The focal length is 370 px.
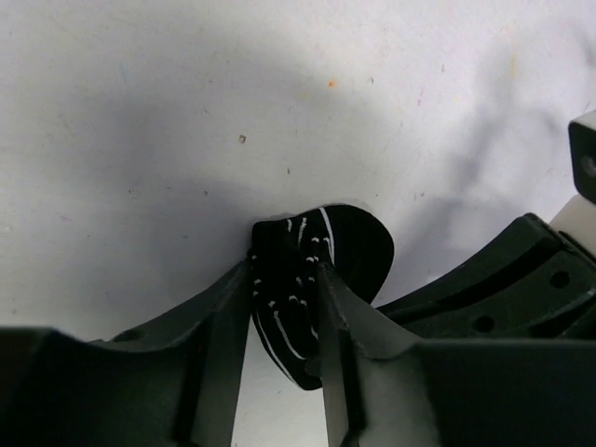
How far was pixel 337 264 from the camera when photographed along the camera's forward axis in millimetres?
174

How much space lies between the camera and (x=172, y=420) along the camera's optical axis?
6.7cm

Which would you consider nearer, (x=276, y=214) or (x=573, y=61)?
(x=276, y=214)

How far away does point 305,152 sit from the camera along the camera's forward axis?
0.485ft

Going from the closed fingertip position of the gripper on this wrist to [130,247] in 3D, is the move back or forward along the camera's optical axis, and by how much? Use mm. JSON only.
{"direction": "back", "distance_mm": 30}

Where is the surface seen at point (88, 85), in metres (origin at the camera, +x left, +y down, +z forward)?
(0.055, -0.037, 0.095)

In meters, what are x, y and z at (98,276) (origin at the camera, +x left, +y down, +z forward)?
(0.064, 0.016, 0.117)

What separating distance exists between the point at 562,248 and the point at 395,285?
9.7cm

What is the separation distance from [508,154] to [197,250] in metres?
0.231

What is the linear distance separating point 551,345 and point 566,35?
29.1 centimetres

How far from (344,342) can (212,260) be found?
3.15 inches

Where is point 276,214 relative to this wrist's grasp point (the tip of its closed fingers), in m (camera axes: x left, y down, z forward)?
(0.003, -0.022, 0.002)

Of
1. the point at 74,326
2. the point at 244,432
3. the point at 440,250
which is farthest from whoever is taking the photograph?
the point at 440,250

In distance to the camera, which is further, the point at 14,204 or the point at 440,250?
the point at 440,250

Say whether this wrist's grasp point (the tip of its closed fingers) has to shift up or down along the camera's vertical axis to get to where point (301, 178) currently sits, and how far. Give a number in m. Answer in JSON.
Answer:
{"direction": "up", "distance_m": 0.037}

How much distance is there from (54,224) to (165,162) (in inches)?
1.43

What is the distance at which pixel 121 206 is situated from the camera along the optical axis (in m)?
0.113

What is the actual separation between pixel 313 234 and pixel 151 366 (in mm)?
112

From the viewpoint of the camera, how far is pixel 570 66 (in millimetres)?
260

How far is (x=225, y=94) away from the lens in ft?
0.389

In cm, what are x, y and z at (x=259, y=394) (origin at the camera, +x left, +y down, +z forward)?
(2.0, 8.9, 19.2)

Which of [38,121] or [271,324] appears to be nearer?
[38,121]

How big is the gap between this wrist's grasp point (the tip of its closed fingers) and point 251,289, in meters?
0.017

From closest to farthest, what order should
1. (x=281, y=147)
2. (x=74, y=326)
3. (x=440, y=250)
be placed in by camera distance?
1. (x=74, y=326)
2. (x=281, y=147)
3. (x=440, y=250)

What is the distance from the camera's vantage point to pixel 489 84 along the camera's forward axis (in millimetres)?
207

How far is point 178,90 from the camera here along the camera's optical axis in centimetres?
10.9

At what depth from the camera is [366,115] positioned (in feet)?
0.523
